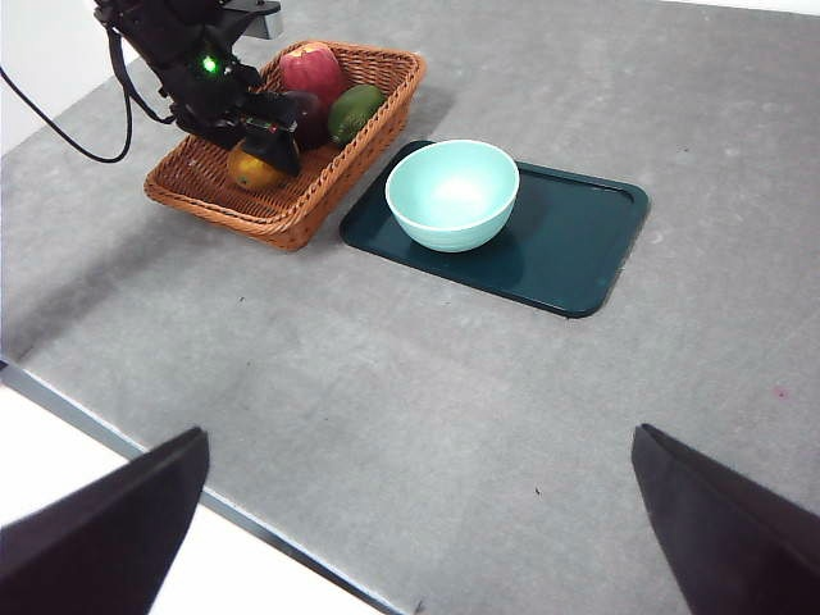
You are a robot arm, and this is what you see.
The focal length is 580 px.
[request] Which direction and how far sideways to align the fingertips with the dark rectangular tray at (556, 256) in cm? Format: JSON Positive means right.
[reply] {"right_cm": 12.2}
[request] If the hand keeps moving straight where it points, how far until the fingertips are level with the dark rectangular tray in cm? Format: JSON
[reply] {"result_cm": 39.5}
